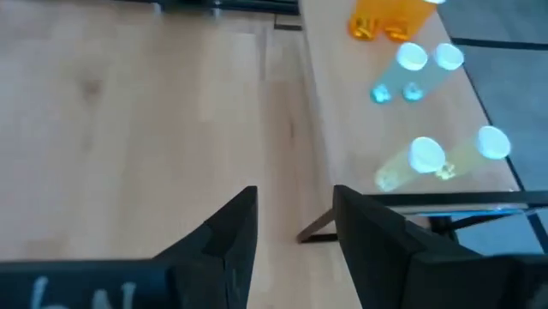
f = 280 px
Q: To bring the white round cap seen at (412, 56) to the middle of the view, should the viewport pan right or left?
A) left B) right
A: B
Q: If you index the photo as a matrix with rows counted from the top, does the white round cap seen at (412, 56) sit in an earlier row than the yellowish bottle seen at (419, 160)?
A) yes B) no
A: A
